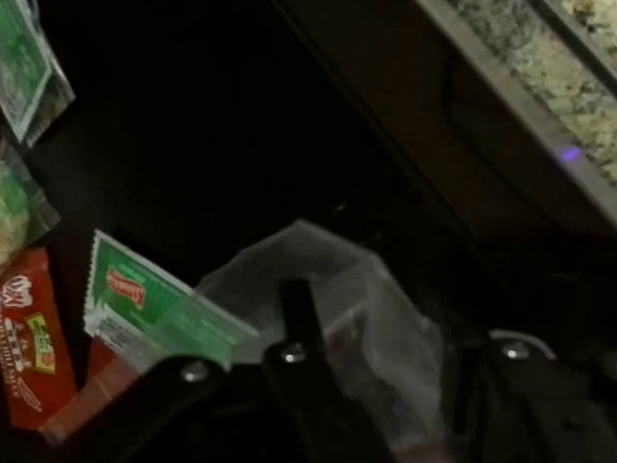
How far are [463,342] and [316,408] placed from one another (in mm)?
54

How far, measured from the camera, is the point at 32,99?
25.3 cm

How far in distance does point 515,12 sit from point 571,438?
0.40m

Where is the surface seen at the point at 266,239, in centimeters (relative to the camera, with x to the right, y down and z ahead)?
(-1.4, 0.3, 21.7)

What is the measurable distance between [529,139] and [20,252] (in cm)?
21.0

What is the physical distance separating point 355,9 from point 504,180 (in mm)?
60

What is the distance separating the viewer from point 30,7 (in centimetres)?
24.5

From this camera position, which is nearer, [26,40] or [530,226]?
[530,226]

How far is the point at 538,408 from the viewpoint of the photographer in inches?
4.15

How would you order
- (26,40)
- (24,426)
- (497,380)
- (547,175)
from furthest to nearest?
(24,426)
(26,40)
(547,175)
(497,380)

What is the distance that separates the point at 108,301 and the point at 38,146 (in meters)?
0.07

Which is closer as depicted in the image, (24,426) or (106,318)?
(106,318)

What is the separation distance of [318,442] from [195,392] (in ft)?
0.09

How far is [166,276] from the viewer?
0.24 metres

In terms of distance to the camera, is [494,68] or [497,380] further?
[494,68]

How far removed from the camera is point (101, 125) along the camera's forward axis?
24.4 centimetres

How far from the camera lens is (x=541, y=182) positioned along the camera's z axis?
17.2 centimetres

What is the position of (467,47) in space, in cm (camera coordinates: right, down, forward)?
(4.0, -4.6, 17.8)

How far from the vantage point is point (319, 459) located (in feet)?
0.29

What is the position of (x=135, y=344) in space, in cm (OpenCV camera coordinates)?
(-6.6, 4.3, 25.4)

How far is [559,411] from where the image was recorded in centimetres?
10.5

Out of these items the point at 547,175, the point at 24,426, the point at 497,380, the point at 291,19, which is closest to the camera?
the point at 497,380

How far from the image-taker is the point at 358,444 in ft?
0.31
